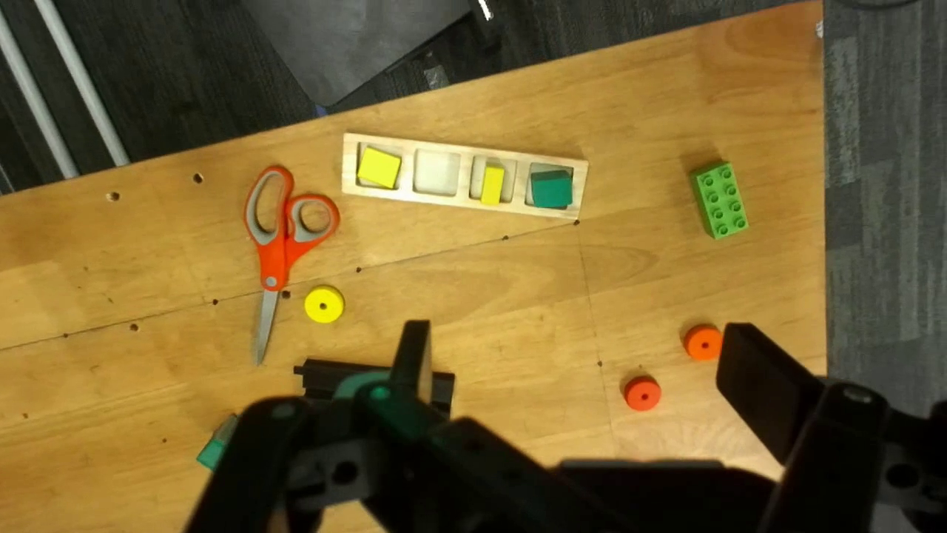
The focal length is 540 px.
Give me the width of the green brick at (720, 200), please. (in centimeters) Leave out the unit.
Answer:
3.6
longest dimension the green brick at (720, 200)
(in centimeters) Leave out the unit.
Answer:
6.8
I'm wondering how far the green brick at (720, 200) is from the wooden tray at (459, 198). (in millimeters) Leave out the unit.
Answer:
234
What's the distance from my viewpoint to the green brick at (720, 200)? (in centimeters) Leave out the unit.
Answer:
48.6
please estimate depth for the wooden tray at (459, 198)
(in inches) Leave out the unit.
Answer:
19.2
